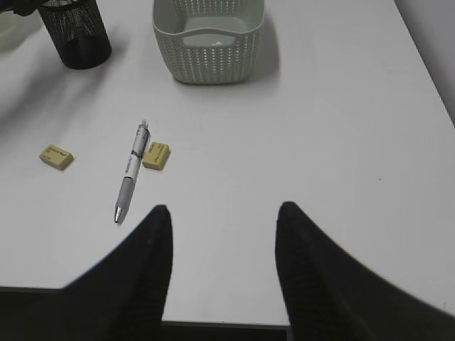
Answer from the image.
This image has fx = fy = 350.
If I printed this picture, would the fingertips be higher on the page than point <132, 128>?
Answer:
No.
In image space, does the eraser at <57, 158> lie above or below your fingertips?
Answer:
Above.
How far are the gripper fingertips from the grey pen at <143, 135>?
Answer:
About 33.0 cm.
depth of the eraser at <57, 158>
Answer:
About 40.7 cm.
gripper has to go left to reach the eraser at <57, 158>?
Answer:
Yes.
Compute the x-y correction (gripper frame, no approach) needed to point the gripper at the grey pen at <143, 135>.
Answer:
Left by 9.6 cm and down by 8.0 cm.
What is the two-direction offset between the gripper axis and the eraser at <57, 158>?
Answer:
Left by 18.9 cm and down by 9.6 cm.
